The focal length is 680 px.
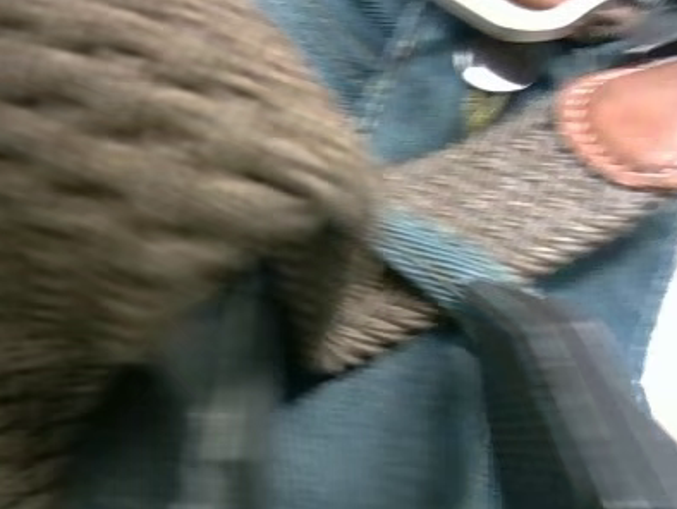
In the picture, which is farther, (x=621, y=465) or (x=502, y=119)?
(x=502, y=119)

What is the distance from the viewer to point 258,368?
0.07 meters

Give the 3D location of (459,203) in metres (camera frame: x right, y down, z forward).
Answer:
(0.021, -0.009, 0.119)

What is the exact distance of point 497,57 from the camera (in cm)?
14.8

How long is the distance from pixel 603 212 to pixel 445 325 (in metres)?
0.04

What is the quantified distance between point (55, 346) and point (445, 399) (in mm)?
59

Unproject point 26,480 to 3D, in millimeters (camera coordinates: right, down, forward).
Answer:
(-32, 23, 67)

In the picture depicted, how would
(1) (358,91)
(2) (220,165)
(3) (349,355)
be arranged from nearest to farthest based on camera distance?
1. (2) (220,165)
2. (3) (349,355)
3. (1) (358,91)

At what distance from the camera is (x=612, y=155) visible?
0.417ft

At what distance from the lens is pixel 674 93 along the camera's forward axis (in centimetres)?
13.7

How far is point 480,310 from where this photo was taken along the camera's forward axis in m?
0.09

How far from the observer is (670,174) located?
126mm

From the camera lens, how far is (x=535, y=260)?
0.11 m

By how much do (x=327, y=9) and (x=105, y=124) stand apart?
0.333 feet

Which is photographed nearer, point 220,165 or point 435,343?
point 220,165

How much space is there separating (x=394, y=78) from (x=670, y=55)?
0.195 ft

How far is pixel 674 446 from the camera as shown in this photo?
63 millimetres

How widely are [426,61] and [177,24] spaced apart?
0.308 ft

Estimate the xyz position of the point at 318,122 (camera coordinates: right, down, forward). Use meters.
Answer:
(-0.002, -0.012, 0.063)

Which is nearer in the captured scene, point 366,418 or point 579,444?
point 579,444

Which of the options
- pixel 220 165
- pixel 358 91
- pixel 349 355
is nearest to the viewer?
pixel 220 165

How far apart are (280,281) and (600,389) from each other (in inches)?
1.38

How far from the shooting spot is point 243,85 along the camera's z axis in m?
0.06
